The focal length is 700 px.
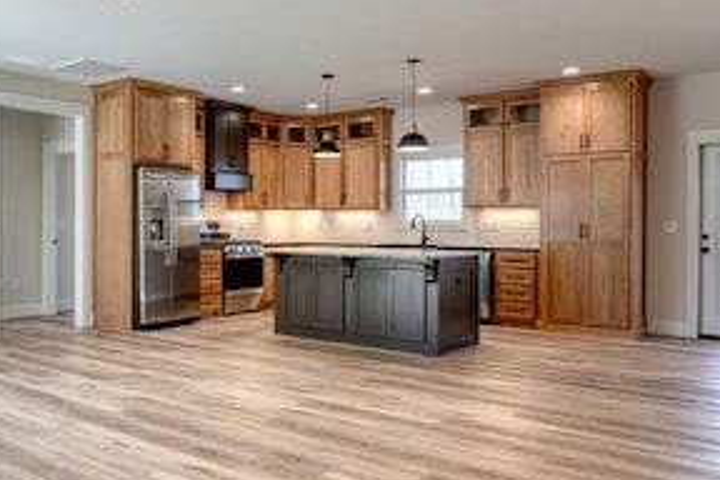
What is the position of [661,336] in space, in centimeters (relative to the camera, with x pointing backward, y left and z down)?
(-813, -303, 100)

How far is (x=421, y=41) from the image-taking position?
6.09m

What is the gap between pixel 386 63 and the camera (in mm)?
6924

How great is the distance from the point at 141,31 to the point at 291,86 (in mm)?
2734

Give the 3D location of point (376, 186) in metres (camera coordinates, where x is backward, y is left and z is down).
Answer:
(-9.70, -0.15, -0.73)

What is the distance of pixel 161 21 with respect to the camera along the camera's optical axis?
512 centimetres

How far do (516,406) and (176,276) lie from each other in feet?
14.0

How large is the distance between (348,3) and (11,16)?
247cm

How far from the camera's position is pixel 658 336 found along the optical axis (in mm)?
8135

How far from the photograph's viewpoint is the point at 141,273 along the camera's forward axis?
722cm

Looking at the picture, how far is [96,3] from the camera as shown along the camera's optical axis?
4601 millimetres

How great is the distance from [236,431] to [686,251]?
230 inches

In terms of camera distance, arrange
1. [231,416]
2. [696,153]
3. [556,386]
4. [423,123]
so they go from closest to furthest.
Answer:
[231,416] < [556,386] < [696,153] < [423,123]

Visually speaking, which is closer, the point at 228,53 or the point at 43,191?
the point at 228,53

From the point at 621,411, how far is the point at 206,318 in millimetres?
5007

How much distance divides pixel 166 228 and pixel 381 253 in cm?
258

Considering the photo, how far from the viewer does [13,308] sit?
7.96 meters

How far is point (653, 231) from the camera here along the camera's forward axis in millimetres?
8249

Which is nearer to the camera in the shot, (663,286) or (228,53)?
(228,53)

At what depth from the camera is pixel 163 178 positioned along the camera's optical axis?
7.47 m

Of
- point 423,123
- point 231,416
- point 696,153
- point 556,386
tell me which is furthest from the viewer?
point 423,123

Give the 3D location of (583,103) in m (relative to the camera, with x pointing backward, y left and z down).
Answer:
(-7.96, -2.25, -1.44)

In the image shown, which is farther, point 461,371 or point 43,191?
point 43,191
